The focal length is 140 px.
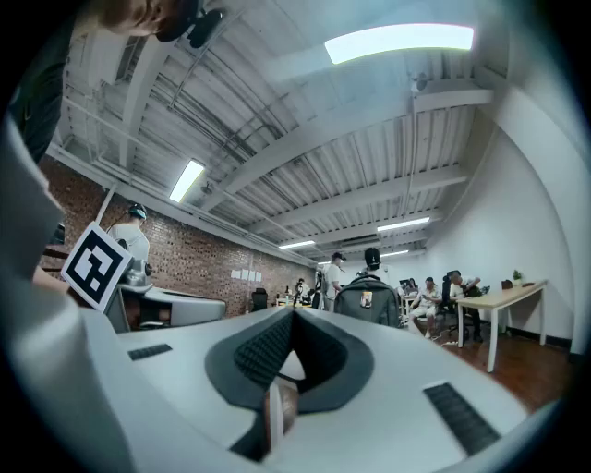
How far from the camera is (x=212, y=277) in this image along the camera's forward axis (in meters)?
3.159

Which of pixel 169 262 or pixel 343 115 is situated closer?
pixel 343 115

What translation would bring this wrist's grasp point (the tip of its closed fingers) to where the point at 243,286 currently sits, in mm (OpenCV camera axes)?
(-1458, 1464, 3725)

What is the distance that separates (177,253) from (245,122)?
291.7 centimetres

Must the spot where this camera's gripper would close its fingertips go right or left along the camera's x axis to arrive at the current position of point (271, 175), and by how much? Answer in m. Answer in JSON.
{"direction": "left", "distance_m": 0.391}

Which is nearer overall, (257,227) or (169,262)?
(169,262)

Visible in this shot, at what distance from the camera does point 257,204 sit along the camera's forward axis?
3.185 meters

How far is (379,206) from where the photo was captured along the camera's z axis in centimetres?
304.3

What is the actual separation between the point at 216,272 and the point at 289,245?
7.101ft

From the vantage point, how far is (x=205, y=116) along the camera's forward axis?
4.271 feet

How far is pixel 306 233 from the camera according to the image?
457.3 cm

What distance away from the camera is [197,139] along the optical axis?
157.2 centimetres

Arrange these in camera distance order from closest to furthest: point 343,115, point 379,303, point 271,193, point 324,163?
1. point 379,303
2. point 343,115
3. point 324,163
4. point 271,193

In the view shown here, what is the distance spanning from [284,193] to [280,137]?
4.030 ft

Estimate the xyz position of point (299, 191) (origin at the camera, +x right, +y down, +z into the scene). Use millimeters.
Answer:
(124, -875, 2760)

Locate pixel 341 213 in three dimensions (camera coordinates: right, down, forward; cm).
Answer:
(121.7, -53.8, 345.1)

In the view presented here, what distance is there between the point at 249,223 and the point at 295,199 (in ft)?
5.748

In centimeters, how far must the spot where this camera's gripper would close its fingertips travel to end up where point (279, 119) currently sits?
202.0

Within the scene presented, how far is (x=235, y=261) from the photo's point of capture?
383.5 cm

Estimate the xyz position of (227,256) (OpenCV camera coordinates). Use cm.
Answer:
(-182.2, 59.4, 365.0)

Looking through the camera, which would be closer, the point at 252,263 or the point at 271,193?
the point at 271,193

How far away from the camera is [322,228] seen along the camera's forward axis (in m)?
4.243

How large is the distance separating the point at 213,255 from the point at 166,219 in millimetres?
1431

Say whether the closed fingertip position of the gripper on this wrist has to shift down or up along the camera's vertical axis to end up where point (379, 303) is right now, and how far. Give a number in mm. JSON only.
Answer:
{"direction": "down", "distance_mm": 220}

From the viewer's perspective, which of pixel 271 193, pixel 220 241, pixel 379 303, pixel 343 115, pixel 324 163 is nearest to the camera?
pixel 379 303

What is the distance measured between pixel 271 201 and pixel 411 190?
2.802 metres

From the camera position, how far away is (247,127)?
60.60 inches
